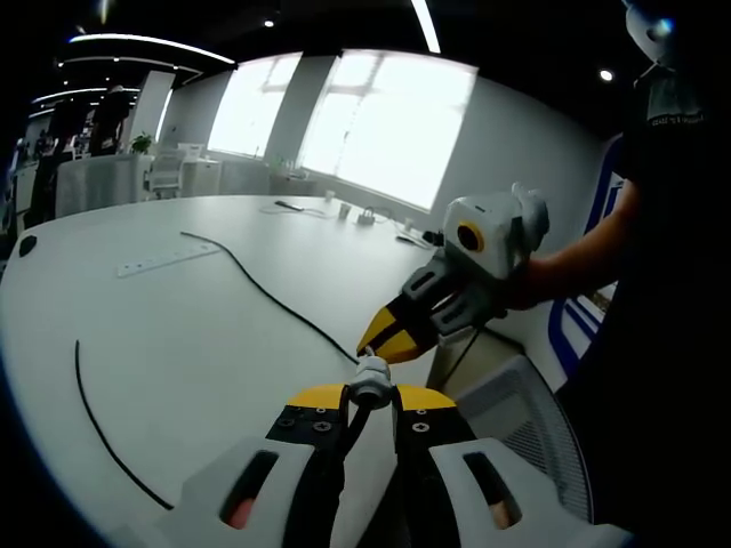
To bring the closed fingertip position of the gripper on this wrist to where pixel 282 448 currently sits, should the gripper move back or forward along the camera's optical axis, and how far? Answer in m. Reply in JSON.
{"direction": "back", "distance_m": 0.059}

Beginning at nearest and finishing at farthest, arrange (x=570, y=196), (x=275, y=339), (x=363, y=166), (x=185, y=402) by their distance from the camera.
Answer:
1. (x=185, y=402)
2. (x=275, y=339)
3. (x=570, y=196)
4. (x=363, y=166)

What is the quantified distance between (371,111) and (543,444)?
311.1 cm

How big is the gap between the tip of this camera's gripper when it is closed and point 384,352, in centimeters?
8.3

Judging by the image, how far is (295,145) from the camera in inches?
111.44

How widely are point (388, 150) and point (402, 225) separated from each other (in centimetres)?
112.3

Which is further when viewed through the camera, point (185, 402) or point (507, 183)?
point (507, 183)

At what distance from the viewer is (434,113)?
2148 millimetres

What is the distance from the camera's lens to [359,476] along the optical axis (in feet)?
0.655

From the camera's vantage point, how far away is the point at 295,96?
2.661 metres

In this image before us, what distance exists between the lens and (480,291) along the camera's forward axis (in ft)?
0.654

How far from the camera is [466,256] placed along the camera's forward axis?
201 mm

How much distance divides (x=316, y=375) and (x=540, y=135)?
2.847 metres

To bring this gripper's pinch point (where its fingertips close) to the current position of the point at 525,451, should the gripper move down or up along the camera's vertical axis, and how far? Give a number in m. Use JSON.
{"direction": "down", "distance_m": 0.115}

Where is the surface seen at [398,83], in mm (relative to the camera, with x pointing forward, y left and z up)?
(2186, -337, 2291)

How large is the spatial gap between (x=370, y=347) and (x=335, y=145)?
303.4 cm

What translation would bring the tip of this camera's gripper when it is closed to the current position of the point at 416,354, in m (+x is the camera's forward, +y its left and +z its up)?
(0.078, -0.036, -0.007)

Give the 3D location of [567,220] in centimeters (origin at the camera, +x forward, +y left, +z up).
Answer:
(183.5, -204.4, 57.7)

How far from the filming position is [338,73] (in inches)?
95.05

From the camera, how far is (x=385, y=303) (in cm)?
61.2

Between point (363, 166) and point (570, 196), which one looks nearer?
point (570, 196)

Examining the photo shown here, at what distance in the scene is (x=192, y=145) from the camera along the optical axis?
2.389m

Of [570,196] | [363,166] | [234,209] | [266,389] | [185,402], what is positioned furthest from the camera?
[363,166]

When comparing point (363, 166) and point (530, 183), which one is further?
point (363, 166)

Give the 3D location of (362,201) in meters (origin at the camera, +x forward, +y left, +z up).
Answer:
(2.677, 0.081, 0.860)

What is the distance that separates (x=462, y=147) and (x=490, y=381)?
8.195 ft

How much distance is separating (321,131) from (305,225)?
238.6 centimetres
